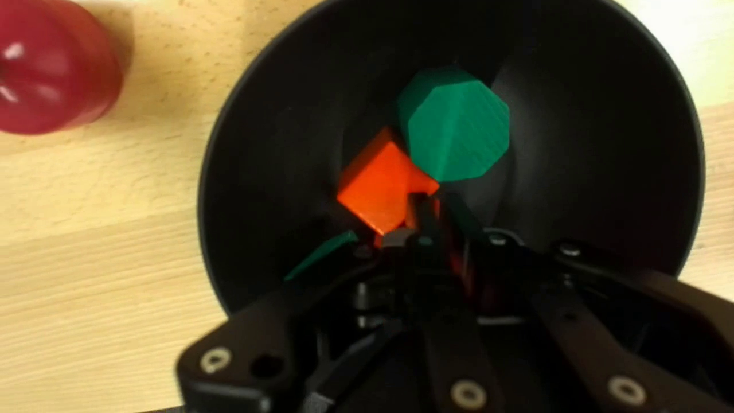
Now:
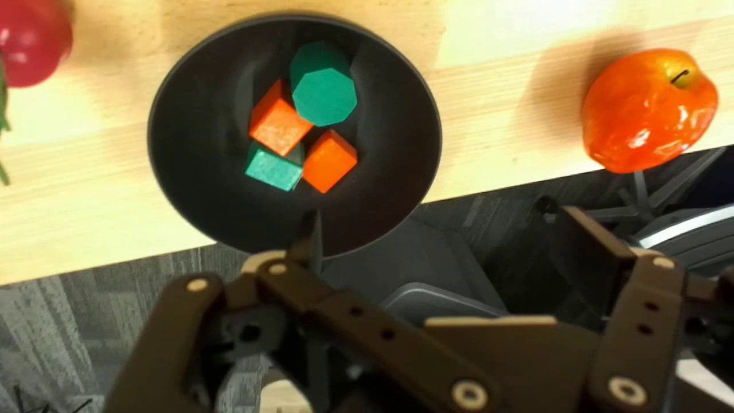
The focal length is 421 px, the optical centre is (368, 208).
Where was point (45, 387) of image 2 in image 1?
out of view
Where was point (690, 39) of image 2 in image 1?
out of view
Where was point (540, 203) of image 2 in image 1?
hidden
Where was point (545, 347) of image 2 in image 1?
on the gripper
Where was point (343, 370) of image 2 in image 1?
on the gripper
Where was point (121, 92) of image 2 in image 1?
[178, 162]
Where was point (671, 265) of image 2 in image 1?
on the gripper
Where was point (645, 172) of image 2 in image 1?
out of view
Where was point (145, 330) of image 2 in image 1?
on the gripper
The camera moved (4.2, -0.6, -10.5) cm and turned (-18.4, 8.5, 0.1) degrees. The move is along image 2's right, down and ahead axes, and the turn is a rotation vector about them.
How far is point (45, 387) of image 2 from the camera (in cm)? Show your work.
In image 1: out of view, so can't triangulate
Estimated depth ≈ 202.8 cm
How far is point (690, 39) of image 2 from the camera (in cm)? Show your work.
In image 1: out of view, so can't triangulate
Estimated depth ≈ 31.1 cm
